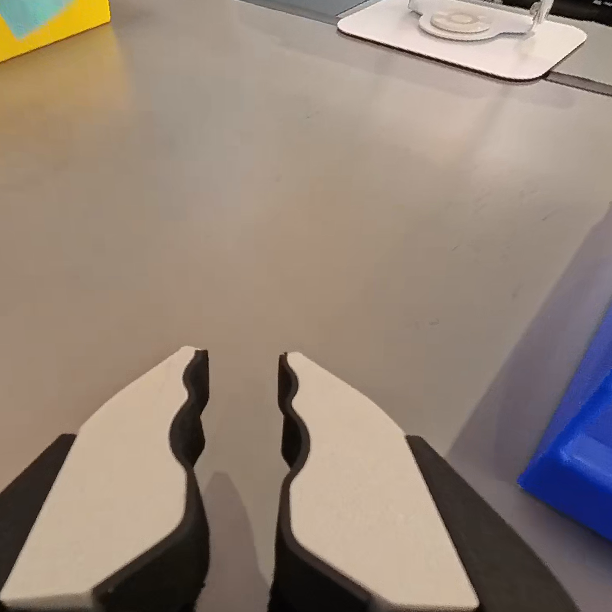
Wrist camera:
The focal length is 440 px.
how much farther is the surface at (x=359, y=64) compared to the surface at (x=345, y=599)
(Unit: cm) Just the number. Answer: 44.8
Identify whichever of the surface at (x=2, y=14) and the surface at (x=14, y=146) lies farther from the camera. Answer: surface at (x=14, y=146)
Report the depth value at the surface at (x=323, y=58). (Unit: cm) Just the number. Answer: 51.0
Work out how far the surface at (x=37, y=388) is from the camera's viewpoint. (Unit: cm) Just the number. Answer: 19.6
Compute the norm of the vector from the surface at (x=323, y=58) to the surface at (x=2, y=14). (Unit: cm) Just the number. Answer: 31.2
So how far away from us is the surface at (x=610, y=345) in this picture? (Unit: cm) Just the number. Answer: 16.8
